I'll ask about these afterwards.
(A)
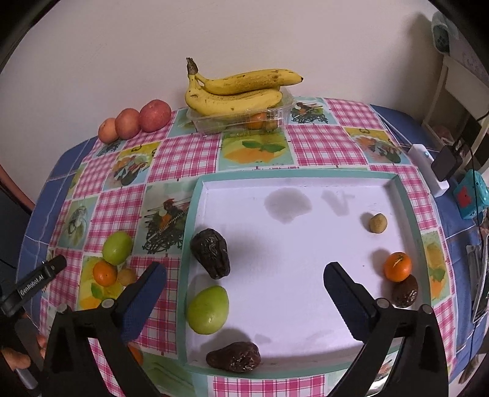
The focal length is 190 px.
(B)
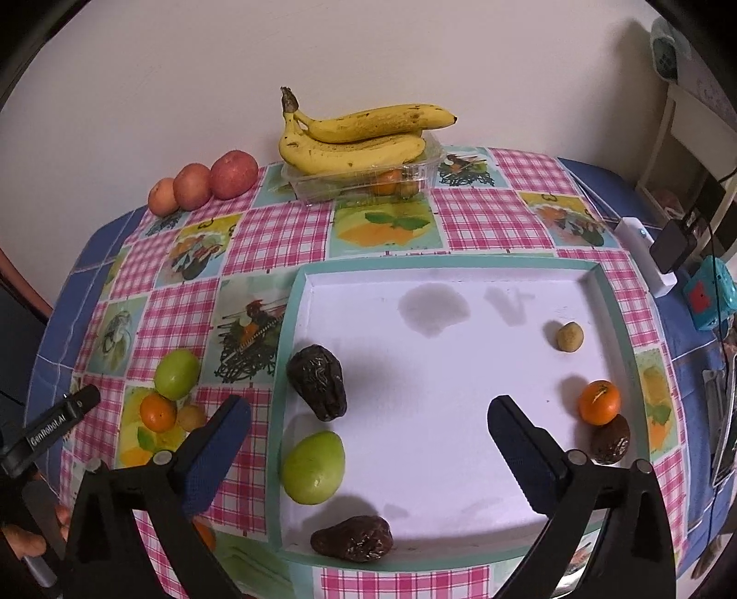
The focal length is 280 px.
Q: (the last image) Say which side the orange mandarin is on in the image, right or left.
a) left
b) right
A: b
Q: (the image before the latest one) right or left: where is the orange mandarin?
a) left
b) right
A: b
